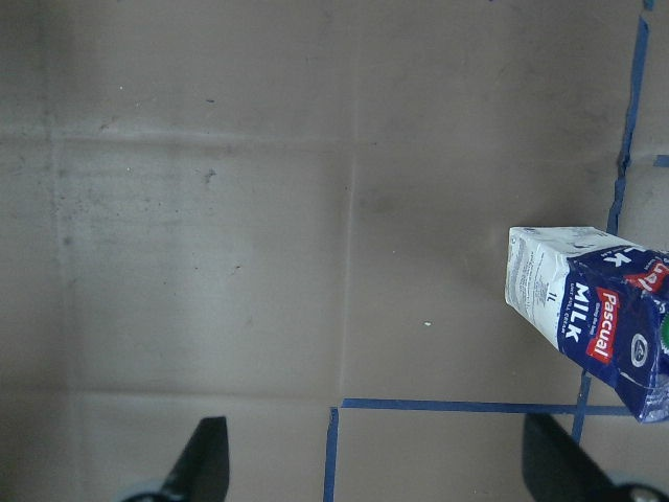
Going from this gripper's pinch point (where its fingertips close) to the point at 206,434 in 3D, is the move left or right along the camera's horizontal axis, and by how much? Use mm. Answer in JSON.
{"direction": "left", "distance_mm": 48}

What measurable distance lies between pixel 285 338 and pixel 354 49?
0.832 feet

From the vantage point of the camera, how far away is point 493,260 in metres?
0.43

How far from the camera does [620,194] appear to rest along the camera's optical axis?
418 millimetres

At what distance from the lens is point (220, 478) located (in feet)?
0.45

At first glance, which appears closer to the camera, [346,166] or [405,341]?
[346,166]

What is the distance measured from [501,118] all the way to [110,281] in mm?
363

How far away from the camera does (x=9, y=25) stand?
14.95 inches

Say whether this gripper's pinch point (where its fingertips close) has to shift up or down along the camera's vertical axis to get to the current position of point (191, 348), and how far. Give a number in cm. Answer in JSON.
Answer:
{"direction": "down", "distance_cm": 3.0}

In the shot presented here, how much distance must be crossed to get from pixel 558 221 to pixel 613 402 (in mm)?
188

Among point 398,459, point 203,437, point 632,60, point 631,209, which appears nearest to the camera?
point 203,437

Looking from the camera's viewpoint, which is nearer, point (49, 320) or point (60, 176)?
point (60, 176)

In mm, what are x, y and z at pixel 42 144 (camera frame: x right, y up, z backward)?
(-243, 89, -400)

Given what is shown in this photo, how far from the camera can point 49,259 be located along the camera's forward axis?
0.42m

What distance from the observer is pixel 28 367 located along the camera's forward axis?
1.451 ft

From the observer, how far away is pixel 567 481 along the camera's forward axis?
0.12m

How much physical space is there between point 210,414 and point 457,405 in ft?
0.77

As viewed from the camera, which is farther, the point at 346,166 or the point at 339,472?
the point at 339,472

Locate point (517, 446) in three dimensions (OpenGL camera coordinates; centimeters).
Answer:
(17.7, -18.8, -47.1)

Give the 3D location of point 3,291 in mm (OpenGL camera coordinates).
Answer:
(-293, -34, -427)

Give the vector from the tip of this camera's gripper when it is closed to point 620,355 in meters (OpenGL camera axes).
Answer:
(0.148, 0.000, -0.112)

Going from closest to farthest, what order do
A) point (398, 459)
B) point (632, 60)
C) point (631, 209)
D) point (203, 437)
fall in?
1. point (203, 437)
2. point (632, 60)
3. point (631, 209)
4. point (398, 459)

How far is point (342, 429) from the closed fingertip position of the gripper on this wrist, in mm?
322

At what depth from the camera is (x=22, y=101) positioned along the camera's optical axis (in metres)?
0.39

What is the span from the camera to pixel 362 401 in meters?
0.46

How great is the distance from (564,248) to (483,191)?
9.4cm

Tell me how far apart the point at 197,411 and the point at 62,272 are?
0.17 meters
